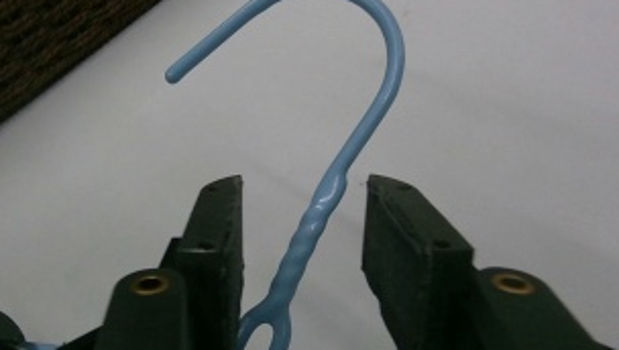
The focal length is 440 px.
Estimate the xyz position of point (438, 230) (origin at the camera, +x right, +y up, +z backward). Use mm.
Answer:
(21, -9, -77)

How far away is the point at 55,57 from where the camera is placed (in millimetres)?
274

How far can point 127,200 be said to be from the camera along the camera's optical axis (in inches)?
8.31

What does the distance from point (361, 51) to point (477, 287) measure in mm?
193

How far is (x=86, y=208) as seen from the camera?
0.699 feet

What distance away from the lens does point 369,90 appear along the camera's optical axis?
0.225 metres

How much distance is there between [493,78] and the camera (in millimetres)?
215

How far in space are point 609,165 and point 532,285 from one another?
0.446 feet

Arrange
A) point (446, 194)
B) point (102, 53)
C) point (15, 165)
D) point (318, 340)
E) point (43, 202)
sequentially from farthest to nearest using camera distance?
point (102, 53) → point (15, 165) → point (43, 202) → point (446, 194) → point (318, 340)

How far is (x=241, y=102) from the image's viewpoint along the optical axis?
23.8 cm

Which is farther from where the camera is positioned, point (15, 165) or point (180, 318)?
point (15, 165)

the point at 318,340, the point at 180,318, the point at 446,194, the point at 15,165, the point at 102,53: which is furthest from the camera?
the point at 102,53

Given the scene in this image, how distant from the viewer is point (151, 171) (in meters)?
0.220

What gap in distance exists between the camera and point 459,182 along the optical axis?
0.607 ft

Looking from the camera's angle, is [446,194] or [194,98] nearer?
[446,194]

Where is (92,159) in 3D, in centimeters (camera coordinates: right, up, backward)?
(-12.0, 0.8, -23.4)

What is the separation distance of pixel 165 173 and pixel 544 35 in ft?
0.646

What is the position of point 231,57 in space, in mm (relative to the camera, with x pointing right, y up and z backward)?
(-47, 70, -262)

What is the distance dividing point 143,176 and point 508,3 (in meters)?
0.211

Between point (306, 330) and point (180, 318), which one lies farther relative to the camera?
point (306, 330)

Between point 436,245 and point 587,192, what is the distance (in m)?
0.130

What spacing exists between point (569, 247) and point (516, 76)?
87mm

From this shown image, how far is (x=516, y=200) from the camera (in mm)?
176
